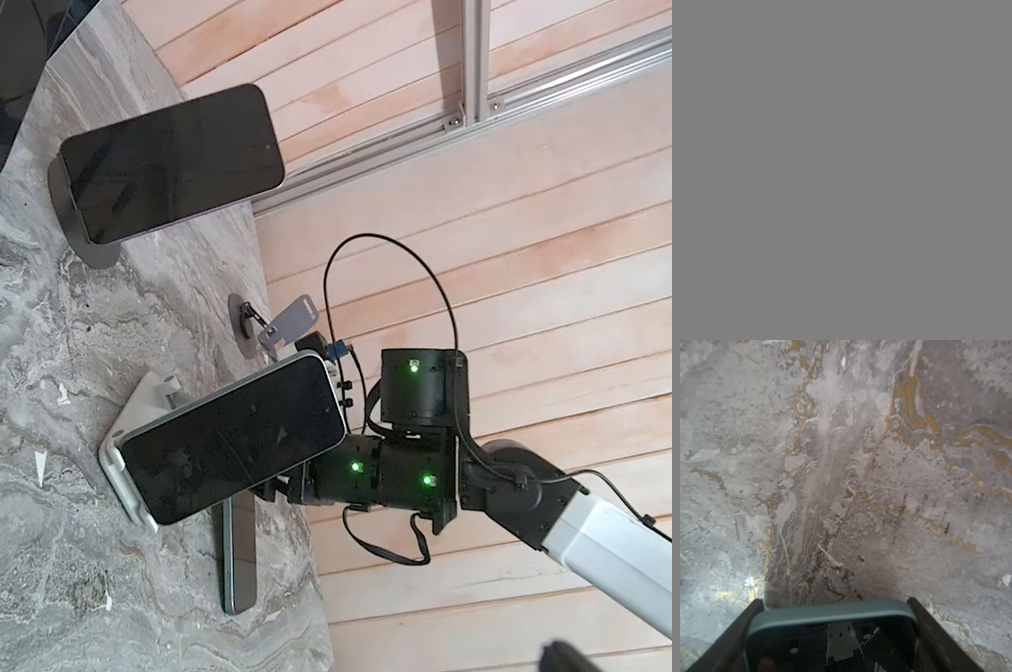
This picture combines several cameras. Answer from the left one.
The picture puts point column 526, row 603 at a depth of 79 cm.
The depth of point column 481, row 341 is 89 cm.
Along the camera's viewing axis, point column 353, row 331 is 93 cm out.
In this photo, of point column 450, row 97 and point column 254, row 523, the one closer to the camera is point column 254, row 523.
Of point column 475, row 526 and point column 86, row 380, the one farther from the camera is point column 475, row 526.
